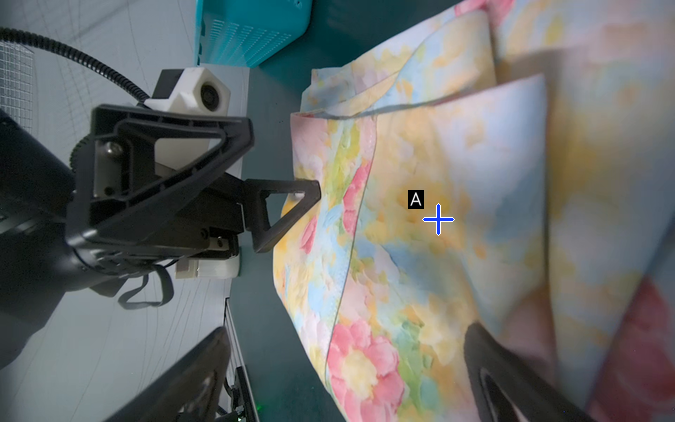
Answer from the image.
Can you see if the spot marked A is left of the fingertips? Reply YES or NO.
NO
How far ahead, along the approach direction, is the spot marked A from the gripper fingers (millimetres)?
30 millimetres
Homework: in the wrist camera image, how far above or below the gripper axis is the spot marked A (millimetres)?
Up: 35 millimetres
